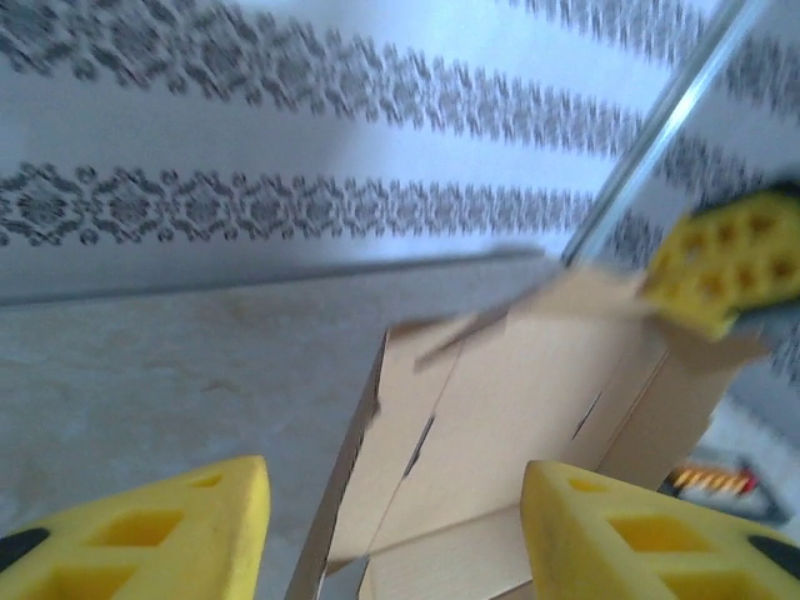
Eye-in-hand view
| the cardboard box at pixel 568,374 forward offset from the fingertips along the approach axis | 16.3 cm |
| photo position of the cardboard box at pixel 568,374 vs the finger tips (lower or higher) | higher |
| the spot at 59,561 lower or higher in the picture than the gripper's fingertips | lower |
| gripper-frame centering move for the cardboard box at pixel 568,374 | 9.8 cm to the right, 8.5 cm down |
